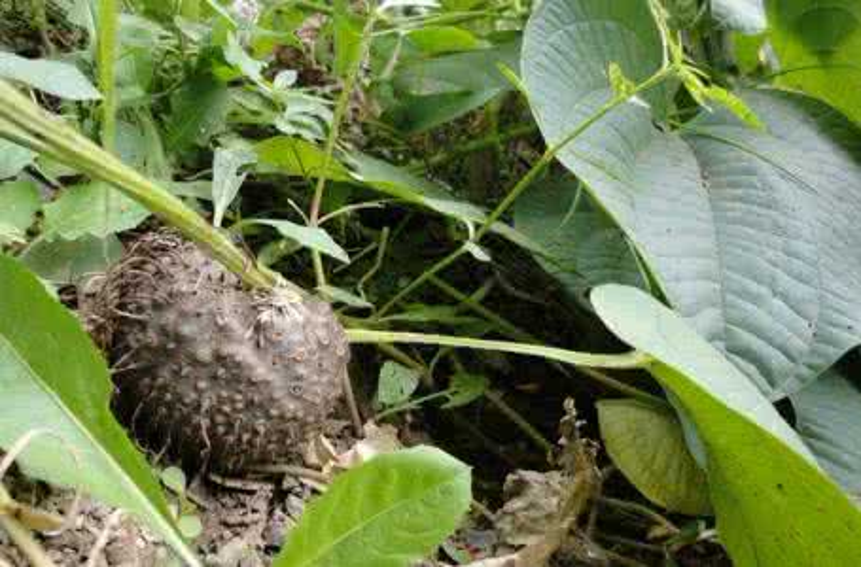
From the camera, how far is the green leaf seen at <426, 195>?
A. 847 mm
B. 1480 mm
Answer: A
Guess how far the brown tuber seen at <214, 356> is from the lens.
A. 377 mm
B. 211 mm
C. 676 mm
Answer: C
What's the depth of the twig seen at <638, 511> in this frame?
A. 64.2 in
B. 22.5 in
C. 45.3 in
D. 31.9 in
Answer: D
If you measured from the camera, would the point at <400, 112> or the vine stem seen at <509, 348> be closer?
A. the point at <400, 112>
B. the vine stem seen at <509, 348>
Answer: B
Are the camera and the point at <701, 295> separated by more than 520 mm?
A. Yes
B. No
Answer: A
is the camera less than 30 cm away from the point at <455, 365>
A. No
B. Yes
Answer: A
